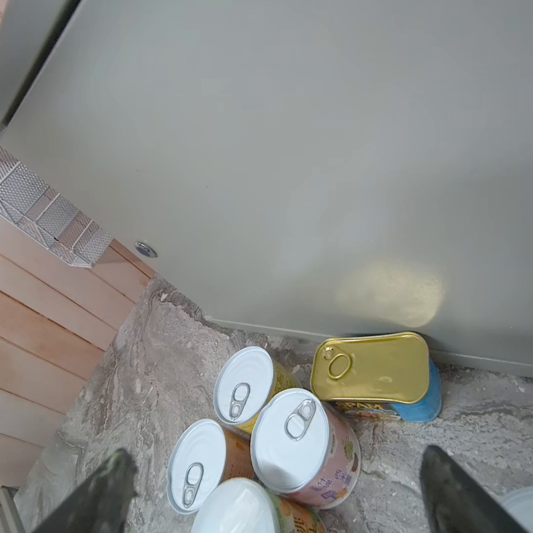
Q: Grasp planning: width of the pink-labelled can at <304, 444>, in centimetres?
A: 9.4
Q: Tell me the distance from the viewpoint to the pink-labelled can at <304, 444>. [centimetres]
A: 26.2
